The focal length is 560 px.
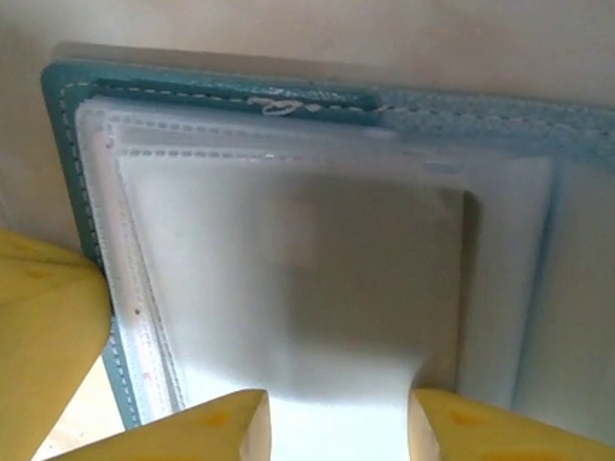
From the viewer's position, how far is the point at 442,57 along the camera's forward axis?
0.072 metres

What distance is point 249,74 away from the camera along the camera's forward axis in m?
0.083

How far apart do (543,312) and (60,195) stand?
9.0 centimetres

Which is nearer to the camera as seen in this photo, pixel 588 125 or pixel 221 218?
pixel 588 125

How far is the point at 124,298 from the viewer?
0.345ft

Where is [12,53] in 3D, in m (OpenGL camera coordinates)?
(-0.051, 0.031, -0.098)

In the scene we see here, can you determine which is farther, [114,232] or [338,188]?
[114,232]

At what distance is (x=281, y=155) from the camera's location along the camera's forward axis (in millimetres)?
79

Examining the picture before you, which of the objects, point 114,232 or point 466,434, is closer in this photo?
point 466,434

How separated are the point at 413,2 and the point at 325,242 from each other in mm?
36

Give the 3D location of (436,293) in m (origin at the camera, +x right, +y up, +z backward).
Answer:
(0.019, -0.009, -0.081)

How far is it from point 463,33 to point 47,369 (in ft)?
0.268

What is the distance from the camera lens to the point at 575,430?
85 mm

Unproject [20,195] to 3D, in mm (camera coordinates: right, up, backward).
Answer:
(-58, 7, -115)

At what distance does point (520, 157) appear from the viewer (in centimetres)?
6.9

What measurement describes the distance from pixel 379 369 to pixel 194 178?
1.67 inches

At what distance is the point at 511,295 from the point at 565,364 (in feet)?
0.047

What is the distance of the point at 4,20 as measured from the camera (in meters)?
0.095

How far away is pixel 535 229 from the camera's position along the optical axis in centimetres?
7.5

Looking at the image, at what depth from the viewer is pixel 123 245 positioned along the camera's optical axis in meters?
0.099
